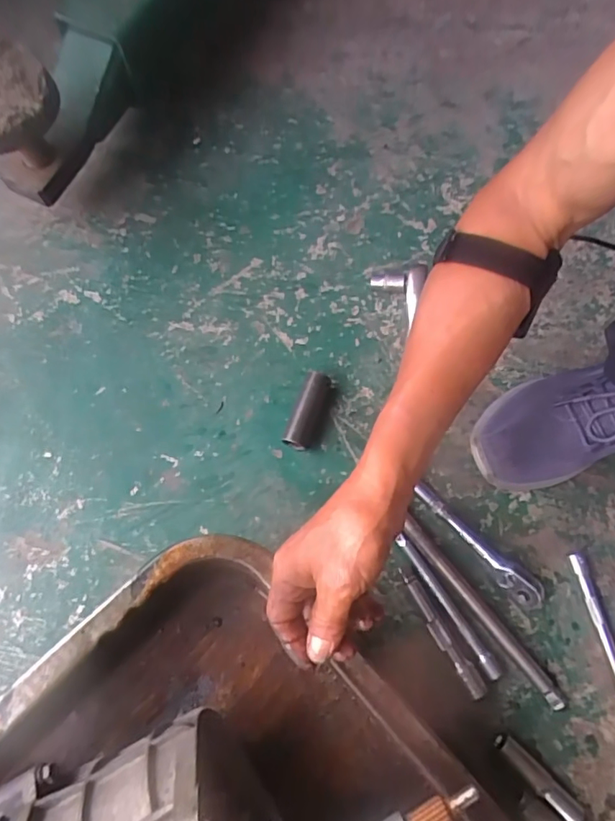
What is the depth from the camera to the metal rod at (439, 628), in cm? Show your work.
Edges: (401, 571), (482, 697)
Real span across the line of sight ≈ 13.9 cm
Span in the image = sqrt((482 - 401)^2 + (697 - 571)^2) = 150 px
Focal length ≈ 520 px
Depth = focal length * real span / span in the image = 520 * 13.9 / 150 = 48.2 cm
